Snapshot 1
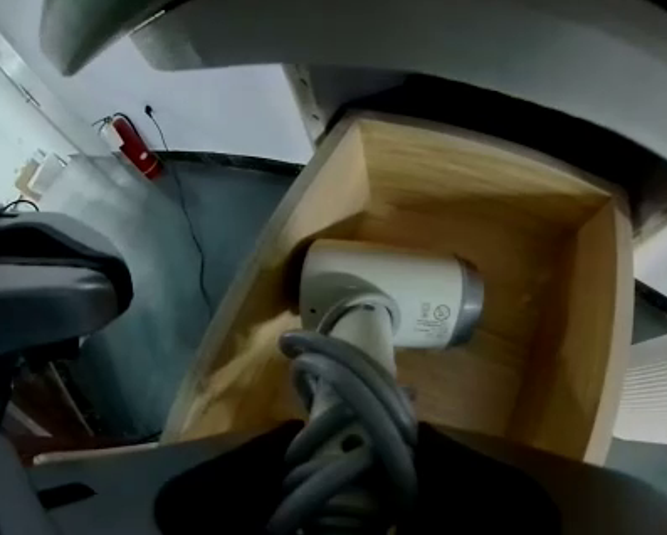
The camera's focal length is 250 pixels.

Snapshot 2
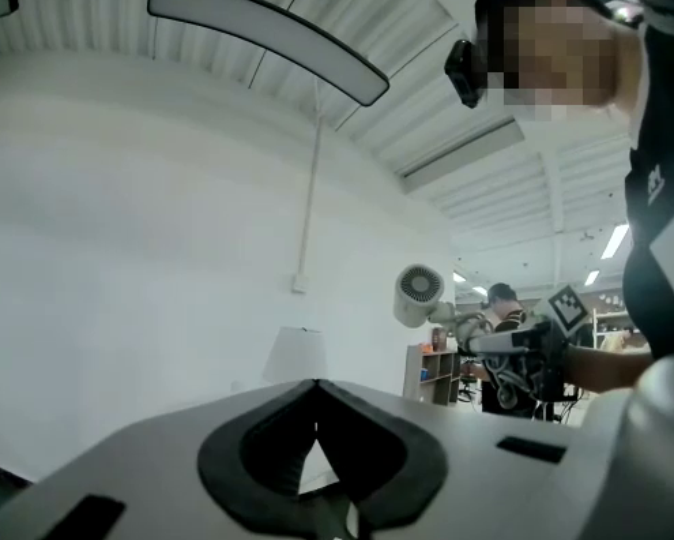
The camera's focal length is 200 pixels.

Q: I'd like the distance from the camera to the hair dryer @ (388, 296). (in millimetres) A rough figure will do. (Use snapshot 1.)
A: approx. 140 mm
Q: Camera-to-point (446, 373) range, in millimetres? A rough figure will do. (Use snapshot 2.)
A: approx. 1681 mm
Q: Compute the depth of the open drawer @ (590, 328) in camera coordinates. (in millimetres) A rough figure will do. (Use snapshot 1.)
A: approx. 107 mm
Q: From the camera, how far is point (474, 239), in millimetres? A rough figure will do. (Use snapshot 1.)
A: approx. 221 mm
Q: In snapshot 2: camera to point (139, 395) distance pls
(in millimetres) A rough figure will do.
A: approx. 528 mm
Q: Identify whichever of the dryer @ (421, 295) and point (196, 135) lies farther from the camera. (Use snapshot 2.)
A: point (196, 135)
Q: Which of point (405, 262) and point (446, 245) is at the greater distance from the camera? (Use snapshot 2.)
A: point (446, 245)
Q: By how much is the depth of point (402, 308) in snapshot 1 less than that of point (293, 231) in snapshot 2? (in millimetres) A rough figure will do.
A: 997 mm
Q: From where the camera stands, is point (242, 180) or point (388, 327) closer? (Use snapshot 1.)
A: point (388, 327)
